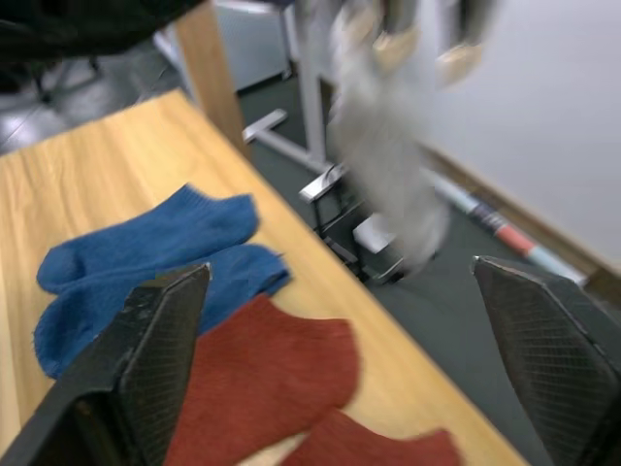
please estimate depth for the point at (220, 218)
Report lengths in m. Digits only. 0.359
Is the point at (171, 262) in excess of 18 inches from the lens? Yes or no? No
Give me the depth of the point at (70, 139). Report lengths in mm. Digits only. 508
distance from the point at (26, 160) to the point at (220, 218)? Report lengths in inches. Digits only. 12.6
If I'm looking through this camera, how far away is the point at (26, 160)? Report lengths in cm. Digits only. 48.6
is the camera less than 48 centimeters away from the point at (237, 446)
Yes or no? Yes
